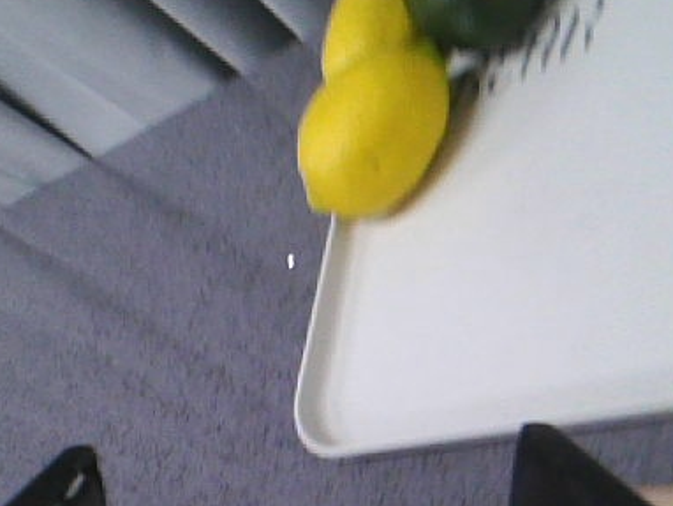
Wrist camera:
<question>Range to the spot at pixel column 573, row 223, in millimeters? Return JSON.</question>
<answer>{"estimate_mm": 348}</answer>
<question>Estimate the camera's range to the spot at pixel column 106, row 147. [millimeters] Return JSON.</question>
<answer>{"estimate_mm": 767}</answer>
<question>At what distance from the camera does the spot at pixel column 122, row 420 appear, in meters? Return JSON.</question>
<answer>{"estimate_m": 0.498}</answer>
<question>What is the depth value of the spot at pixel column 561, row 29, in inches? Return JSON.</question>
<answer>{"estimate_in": 16.3}</answer>
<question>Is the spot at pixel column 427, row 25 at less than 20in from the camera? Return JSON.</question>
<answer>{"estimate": true}</answer>
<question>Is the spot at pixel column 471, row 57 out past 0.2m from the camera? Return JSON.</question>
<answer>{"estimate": true}</answer>
